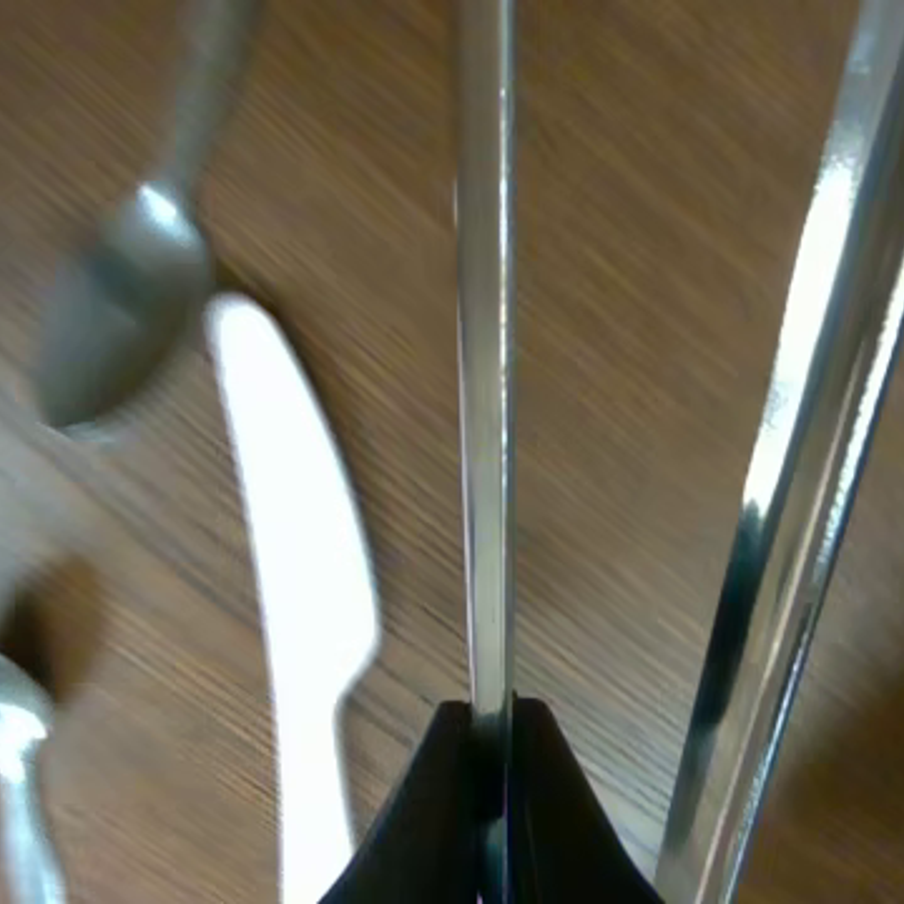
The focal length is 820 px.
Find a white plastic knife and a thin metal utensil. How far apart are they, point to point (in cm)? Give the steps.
White plastic knife: at (305, 526), depth ≈ 16.3 cm
Thin metal utensil: at (131, 287), depth ≈ 15.6 cm
Gap in the image plane ≈ 5.6 cm
Depth gap = 16.3 - 15.6 = 0.7 cm
Straight-line distance = √(gap in the image plane² + depth gap²) = √(5.6² + 0.7²) = 5.6 cm
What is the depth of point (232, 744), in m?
0.18
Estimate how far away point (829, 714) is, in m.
0.16
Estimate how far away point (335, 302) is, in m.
0.15
